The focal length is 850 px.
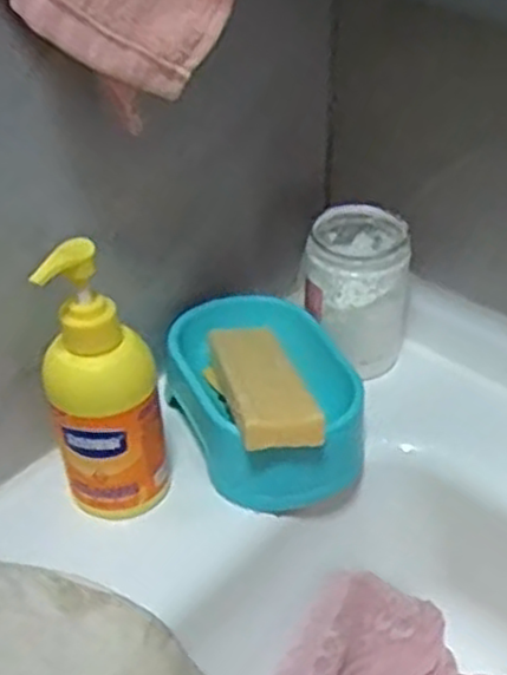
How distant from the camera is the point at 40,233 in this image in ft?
1.738

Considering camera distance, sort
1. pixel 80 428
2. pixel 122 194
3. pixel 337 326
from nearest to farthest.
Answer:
pixel 80 428, pixel 122 194, pixel 337 326

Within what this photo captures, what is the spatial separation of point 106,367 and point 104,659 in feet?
0.516

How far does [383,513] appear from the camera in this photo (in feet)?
1.914

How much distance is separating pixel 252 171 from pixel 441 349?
0.185 meters

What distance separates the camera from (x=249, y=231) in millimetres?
639

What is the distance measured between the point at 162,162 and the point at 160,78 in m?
0.122

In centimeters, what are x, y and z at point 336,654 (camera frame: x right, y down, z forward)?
(5.2, 20.2, 51.8)

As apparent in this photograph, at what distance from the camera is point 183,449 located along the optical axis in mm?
562

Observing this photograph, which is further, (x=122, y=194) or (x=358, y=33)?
(x=358, y=33)

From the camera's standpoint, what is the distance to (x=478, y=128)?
0.594 metres

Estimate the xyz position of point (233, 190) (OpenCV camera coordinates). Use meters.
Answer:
(-0.012, -0.098, 0.601)

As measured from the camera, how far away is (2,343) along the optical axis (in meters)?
0.525

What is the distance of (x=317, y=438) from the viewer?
0.497m

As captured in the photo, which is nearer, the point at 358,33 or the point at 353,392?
the point at 353,392

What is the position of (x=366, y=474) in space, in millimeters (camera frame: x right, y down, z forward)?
(80, 97, 584)

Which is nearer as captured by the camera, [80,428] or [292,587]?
[80,428]

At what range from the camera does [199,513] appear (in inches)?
21.15

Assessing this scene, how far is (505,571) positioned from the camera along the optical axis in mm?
563

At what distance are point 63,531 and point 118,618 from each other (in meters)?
0.095

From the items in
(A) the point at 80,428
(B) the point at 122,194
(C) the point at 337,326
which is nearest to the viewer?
(A) the point at 80,428

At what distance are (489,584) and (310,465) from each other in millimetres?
164

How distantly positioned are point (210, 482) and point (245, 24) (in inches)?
10.90
